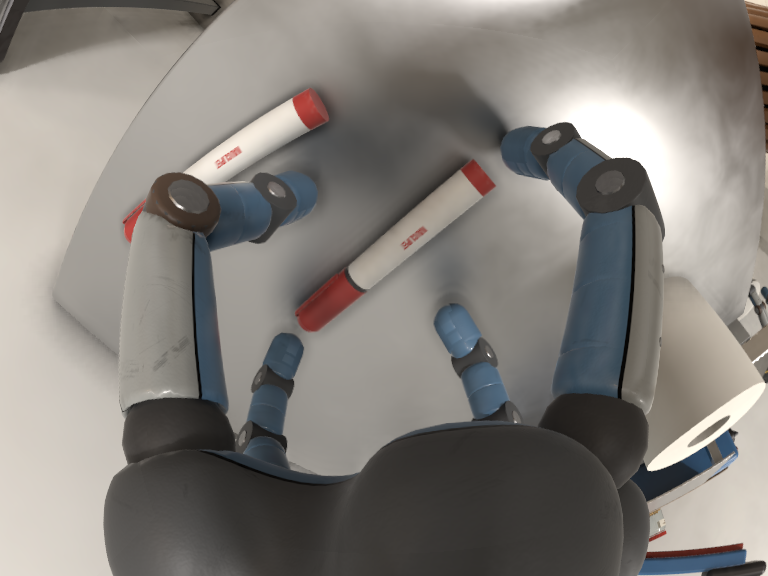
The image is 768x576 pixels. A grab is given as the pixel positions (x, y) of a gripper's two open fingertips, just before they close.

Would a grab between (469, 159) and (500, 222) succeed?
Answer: No

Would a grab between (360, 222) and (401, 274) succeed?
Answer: Yes

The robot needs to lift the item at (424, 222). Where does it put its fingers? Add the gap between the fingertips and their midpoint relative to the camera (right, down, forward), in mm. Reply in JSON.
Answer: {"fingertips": [[356, 227], [406, 270]], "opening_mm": 38, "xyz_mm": [-1, -20, 179]}

